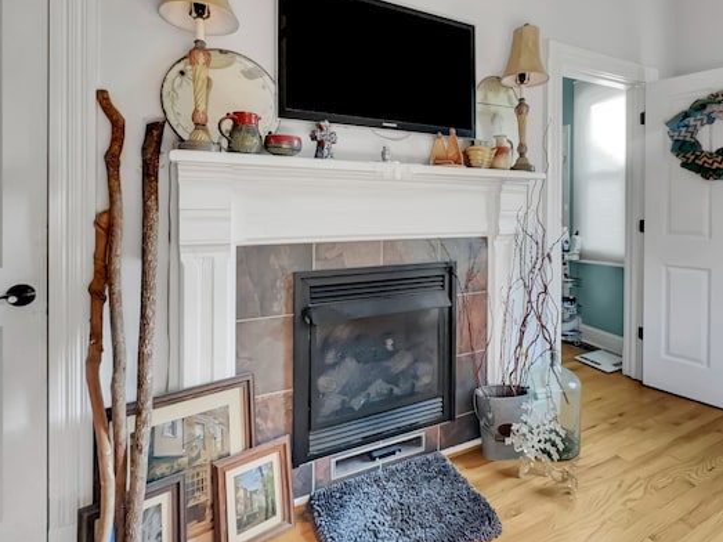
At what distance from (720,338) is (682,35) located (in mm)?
2073

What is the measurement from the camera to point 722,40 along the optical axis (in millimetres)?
2659

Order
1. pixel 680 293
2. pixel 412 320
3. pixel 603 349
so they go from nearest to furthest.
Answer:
pixel 412 320 < pixel 680 293 < pixel 603 349

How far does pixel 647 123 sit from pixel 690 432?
1.94 meters

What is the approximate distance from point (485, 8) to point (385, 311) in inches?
63.4

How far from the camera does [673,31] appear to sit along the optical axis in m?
2.88

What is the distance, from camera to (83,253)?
5.01ft

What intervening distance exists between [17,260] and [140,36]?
2.77 ft

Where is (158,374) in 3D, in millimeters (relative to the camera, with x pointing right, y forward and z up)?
(-720, 1641, -366)

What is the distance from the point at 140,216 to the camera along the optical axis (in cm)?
159

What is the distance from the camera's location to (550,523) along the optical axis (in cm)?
166

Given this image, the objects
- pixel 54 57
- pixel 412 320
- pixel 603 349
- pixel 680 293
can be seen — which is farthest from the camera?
pixel 603 349

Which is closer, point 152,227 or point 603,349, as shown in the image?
point 152,227

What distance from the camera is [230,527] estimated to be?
5.21 ft

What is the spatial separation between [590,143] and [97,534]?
4.23 metres

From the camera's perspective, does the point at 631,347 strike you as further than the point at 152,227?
Yes

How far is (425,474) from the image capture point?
1.97 m

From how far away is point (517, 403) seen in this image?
210 cm

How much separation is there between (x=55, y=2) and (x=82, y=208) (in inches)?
25.8

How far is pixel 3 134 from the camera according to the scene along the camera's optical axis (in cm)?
144

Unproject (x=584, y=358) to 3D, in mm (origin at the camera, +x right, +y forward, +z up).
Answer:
(1814, 3474, -710)

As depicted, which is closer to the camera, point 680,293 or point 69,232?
point 69,232

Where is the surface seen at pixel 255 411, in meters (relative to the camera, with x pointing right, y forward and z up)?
(-0.40, 1.74, -0.54)
